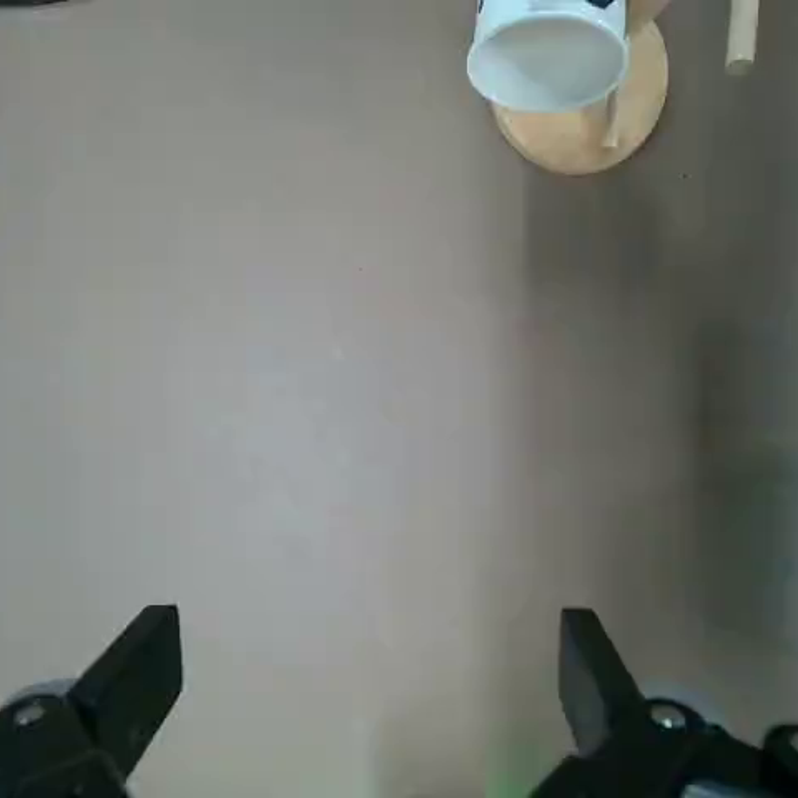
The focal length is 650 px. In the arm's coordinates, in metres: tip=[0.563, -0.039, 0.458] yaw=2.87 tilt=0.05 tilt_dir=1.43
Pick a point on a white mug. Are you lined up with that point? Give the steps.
White mug: at (544, 54)
Where the gripper would land: (404, 378)
Gap right in the image ≈ 0.083 m
Gap up in the image ≈ 0.210 m
Image right, in the arm's axes = (cos(yaw), sin(yaw)) = (cos(2.87), sin(2.87)) = (-0.963, 0.268)
Image up, in the arm's axes = (-sin(yaw), cos(yaw)) = (-0.268, -0.963)
Move = gap right × image right + gap up × image up = 0.083 × (-0.963, 0.268) + 0.210 × (-0.268, -0.963) = (-0.136, -0.180) m
Goal = tip + move = (0.563, -0.039) + (-0.136, -0.180) = (0.427, -0.219) m
Length of the move = √((-0.136)² + (-0.180)²) = 0.226 m
Lined up (within 0.02 m)? 0.226 ≥ 0.02, so no
